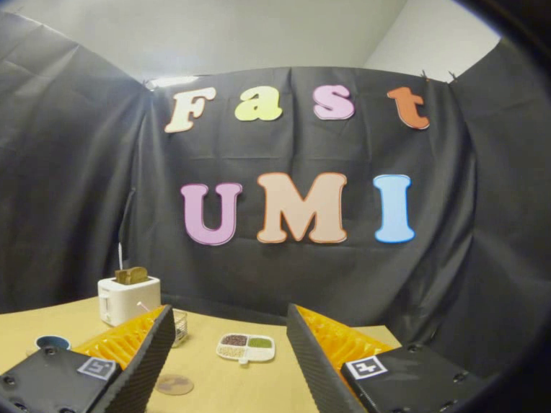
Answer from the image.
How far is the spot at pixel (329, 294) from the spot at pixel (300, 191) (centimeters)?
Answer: 47.1 centimeters
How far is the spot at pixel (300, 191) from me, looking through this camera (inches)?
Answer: 36.2 inches
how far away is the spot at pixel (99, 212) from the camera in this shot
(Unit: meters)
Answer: 0.968 meters
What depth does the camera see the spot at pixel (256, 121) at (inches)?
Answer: 39.9 inches
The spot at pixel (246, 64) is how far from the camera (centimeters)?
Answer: 113.0 centimeters
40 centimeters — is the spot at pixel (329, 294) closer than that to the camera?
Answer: no
